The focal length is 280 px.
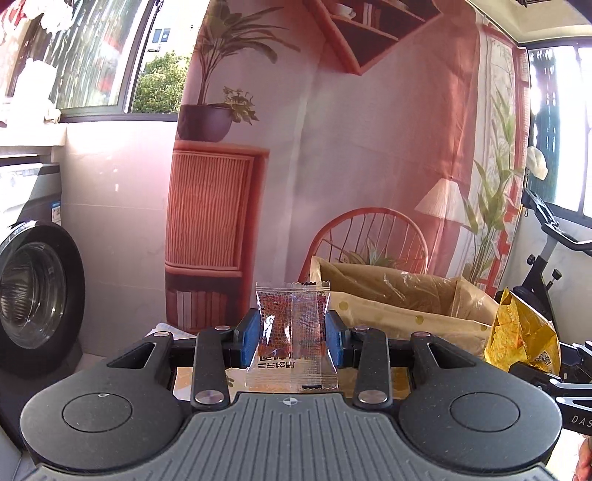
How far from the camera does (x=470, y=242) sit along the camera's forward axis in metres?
0.810

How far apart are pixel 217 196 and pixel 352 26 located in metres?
0.555

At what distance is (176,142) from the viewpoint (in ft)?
1.735

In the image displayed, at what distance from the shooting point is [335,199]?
0.648 m

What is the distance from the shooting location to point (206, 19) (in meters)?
0.446

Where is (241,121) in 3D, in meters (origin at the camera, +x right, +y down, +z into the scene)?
(-0.104, -0.273, 0.538)

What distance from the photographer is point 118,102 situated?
2.646 feet

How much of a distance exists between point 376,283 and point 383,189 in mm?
305

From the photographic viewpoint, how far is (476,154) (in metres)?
0.711

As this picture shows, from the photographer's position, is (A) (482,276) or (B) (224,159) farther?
(A) (482,276)

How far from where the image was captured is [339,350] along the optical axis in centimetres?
10.4

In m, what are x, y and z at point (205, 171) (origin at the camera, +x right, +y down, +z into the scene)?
(-0.181, -0.167, 0.553)

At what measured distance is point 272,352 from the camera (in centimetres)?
14.2

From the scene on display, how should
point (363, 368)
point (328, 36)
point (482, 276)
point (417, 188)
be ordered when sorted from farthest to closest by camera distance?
point (482, 276), point (417, 188), point (328, 36), point (363, 368)

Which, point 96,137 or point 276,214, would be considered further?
point 96,137

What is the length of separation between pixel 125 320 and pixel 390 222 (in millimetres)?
1015

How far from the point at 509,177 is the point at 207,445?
1.160 meters

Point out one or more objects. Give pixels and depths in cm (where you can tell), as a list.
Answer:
- washing machine (33, 292)
- exercise bike (544, 258)
- open cardboard box (403, 296): 46.6 cm
